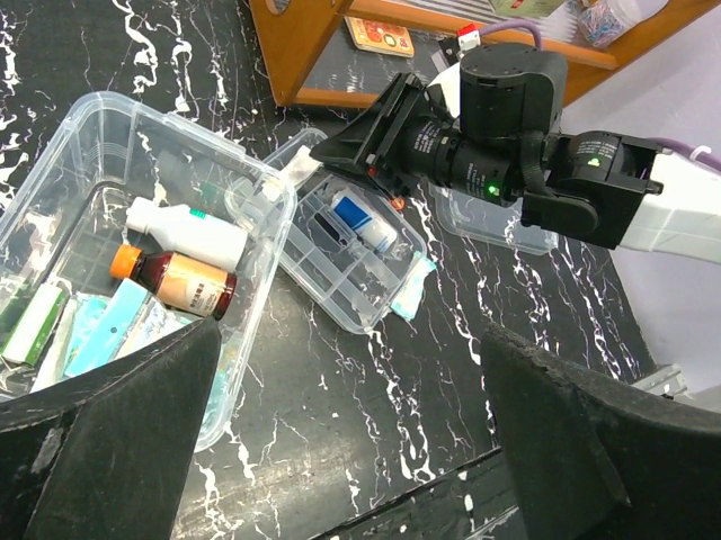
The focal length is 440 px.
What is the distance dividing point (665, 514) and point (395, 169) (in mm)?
368

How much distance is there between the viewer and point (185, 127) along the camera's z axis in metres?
0.33

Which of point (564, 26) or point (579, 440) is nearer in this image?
point (579, 440)

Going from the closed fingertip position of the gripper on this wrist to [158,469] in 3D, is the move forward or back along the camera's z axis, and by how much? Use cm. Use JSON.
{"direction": "back", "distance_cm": 4.4}

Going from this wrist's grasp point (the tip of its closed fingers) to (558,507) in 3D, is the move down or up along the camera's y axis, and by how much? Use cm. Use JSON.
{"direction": "down", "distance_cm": 3.0}

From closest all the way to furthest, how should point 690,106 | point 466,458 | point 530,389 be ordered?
1. point 530,389
2. point 466,458
3. point 690,106

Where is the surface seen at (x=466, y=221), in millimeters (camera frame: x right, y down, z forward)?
(160, -73, 617)

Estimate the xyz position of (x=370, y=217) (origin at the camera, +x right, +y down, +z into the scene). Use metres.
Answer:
(0.020, -0.062, 0.496)

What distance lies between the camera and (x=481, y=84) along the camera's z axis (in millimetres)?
302

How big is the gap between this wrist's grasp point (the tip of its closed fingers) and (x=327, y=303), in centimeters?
30.9

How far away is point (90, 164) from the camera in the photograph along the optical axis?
0.35 m

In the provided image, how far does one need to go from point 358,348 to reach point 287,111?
29.0cm

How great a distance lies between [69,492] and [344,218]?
43.5cm

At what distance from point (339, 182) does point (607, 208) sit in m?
0.30

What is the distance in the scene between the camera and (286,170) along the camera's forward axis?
1.629 feet

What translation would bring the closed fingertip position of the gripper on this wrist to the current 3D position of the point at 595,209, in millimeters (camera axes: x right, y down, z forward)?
(173, -64, 160)

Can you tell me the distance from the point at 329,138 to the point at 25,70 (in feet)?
0.93

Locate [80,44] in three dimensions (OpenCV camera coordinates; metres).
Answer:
(-0.267, -0.225, 0.429)

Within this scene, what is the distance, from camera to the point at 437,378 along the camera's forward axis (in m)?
0.52

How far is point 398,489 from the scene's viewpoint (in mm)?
451

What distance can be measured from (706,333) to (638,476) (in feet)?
2.74

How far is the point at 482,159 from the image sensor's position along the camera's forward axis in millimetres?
350

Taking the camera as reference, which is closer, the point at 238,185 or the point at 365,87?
the point at 238,185

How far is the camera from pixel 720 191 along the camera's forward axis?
0.29 meters

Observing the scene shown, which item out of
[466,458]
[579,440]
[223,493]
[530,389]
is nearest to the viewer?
[579,440]

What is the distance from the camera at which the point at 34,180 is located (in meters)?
0.27
